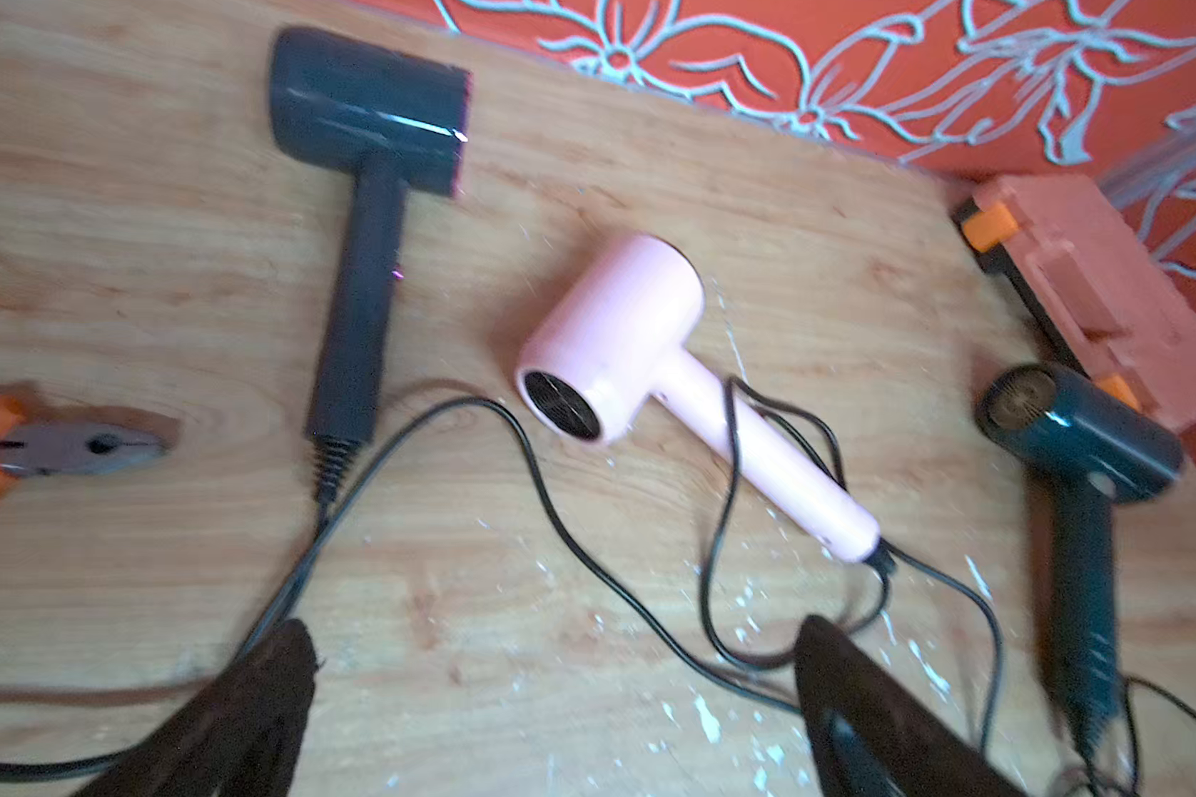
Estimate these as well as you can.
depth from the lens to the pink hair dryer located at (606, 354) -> ~25.1 cm.
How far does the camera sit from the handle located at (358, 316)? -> ~25.6 cm.
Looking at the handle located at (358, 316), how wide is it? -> ~2.9 cm.
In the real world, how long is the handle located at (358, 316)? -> ~15.9 cm.
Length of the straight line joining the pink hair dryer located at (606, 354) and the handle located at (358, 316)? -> ~13.3 cm.
